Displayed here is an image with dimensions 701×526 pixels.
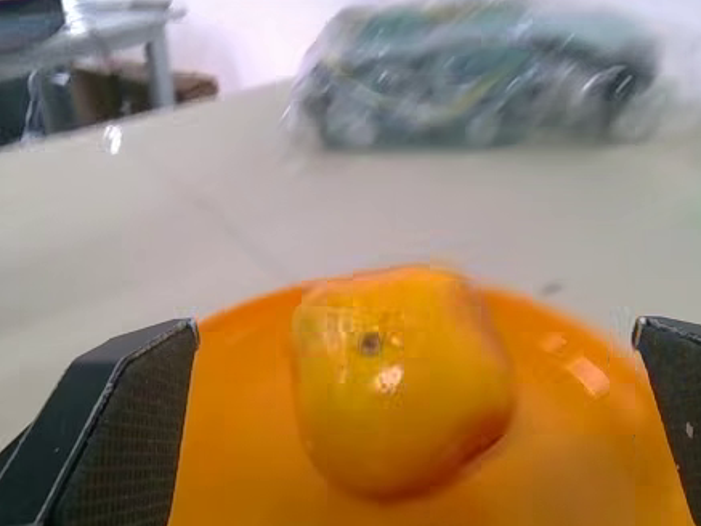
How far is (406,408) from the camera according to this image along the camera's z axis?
0.178 meters

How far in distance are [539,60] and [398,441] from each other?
361 millimetres

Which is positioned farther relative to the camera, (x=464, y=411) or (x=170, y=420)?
(x=464, y=411)

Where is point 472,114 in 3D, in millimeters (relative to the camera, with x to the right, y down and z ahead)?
(87, -106, 468)

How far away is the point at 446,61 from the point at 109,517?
0.444 metres

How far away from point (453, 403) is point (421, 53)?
34.8cm

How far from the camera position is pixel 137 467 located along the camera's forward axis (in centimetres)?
7.2

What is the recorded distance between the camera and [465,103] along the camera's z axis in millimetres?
465

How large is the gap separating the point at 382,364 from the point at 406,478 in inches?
1.37

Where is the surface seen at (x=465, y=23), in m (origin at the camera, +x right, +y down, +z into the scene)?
(0.086, -0.180, 0.493)

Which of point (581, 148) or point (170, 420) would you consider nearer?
point (170, 420)

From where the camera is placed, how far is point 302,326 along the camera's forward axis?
202 millimetres

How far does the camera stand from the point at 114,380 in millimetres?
71

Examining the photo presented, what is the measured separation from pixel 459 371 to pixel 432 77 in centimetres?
32.3

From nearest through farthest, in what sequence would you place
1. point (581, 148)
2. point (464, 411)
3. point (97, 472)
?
1. point (97, 472)
2. point (464, 411)
3. point (581, 148)

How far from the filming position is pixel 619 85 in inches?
18.61

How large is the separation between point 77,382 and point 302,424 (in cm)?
12.5

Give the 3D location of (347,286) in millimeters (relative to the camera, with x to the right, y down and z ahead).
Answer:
(-1, 8, 210)

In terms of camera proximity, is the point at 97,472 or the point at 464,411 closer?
the point at 97,472

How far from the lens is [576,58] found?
465 millimetres

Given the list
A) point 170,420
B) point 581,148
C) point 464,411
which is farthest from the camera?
point 581,148

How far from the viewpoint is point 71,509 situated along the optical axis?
5.8 centimetres

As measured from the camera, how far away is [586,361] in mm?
221
